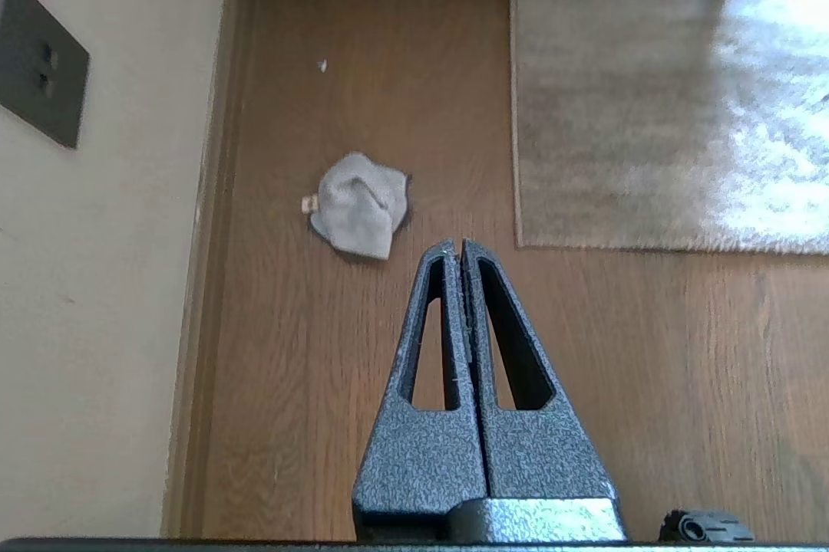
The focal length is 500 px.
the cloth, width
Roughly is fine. about 119 mm
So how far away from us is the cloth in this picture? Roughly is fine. about 647 mm
